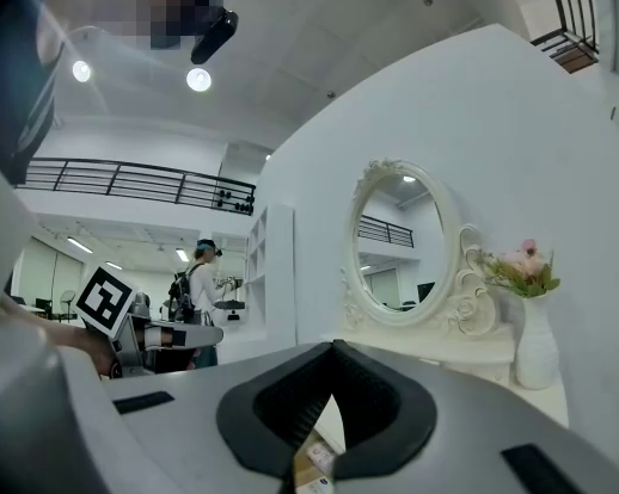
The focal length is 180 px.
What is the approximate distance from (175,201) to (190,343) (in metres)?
3.986

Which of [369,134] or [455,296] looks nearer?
[455,296]

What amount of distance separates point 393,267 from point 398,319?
0.670 ft

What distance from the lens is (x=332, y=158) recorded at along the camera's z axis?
1197 mm

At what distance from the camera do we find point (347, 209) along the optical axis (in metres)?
0.983

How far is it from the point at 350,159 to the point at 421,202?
0.588m

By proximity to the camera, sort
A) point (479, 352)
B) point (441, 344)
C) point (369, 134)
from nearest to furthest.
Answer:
point (479, 352) < point (441, 344) < point (369, 134)

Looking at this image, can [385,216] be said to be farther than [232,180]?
No

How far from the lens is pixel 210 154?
3.877 metres

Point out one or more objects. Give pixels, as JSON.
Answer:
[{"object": "box", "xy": [314, 491]}]

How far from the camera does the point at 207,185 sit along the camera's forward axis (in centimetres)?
343.0

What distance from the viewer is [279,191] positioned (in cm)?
218.7

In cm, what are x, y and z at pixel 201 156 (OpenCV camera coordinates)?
(-255.5, -208.8, 374.9)

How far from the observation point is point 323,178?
4.176ft

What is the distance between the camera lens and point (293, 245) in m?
1.566

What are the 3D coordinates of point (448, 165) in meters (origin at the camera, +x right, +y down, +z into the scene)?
(0.478, -0.296, 0.494)

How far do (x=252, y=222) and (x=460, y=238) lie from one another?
3.486 metres

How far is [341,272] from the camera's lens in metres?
0.879
